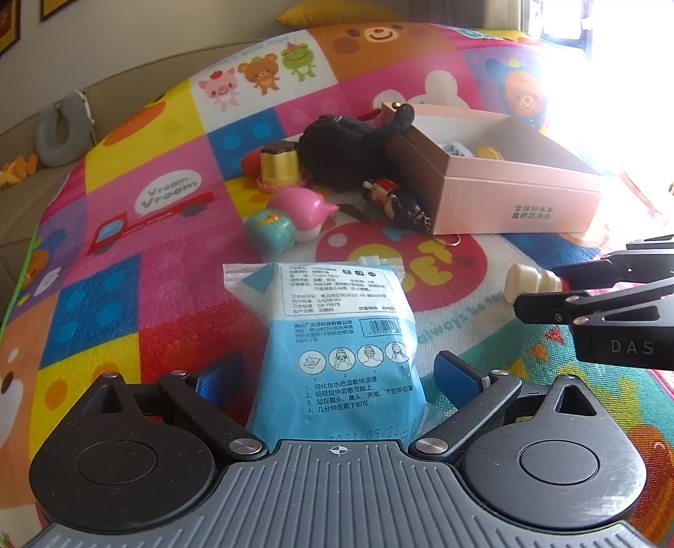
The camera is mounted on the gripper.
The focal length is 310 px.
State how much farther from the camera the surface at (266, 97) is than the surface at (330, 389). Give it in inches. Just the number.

10.6

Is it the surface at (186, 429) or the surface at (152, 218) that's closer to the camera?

surface at (186, 429)

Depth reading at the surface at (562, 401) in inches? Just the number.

3.0

